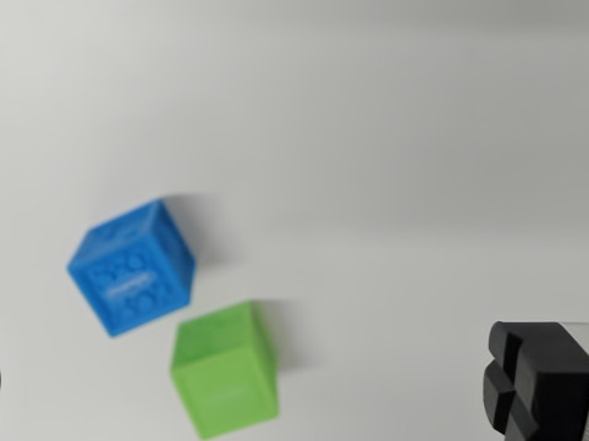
Turn this picture upside down. Is the blue cube at column 132, row 264 then on the right or left of the green cube at column 225, row 358?
Answer:
Right
If the green cube at column 225, row 358 were moved slightly rightward in the frame, would it get farther from the blue cube at column 132, row 264 in the image?
Answer:
Yes
Which of the green cube at column 225, row 358 or the blue cube at column 132, row 264 would a wiper moving downward from the image's top border reach sooner?
Answer:
The blue cube
